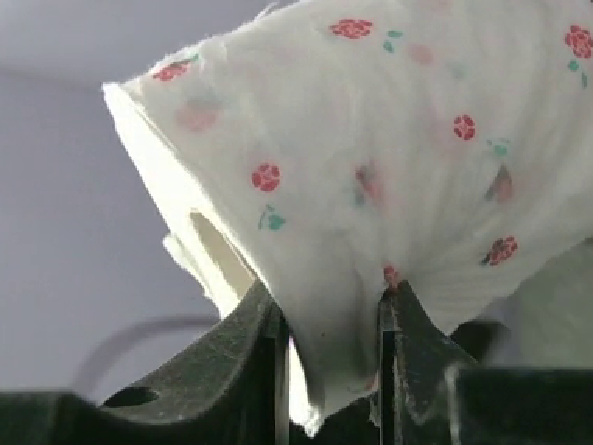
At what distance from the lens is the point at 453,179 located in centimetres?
13.2

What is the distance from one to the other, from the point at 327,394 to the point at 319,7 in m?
0.090

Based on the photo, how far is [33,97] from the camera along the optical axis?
905mm

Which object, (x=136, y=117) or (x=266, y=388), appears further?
(x=136, y=117)

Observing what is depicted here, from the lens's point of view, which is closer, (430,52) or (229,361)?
(229,361)

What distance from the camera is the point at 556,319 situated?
31.04 inches

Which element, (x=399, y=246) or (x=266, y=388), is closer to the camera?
(x=266, y=388)

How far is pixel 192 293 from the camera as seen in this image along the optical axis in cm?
84.3

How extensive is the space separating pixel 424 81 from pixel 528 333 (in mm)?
802

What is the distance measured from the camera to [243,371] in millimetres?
85

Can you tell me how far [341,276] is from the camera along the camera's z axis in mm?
126

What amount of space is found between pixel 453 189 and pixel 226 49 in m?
0.060

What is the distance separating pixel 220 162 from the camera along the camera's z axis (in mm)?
124

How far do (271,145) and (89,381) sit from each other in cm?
74.2

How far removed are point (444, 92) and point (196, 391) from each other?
0.285ft

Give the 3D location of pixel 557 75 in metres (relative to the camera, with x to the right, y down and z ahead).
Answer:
(0.062, -0.035, 0.138)

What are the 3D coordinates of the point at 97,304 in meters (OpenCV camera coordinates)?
(-0.254, 0.105, 0.823)

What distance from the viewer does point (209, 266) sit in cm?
18.5

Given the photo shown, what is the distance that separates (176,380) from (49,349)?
0.783 metres

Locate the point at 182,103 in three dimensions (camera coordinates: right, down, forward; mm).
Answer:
(-23, -25, 131)

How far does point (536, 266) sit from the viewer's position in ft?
0.507
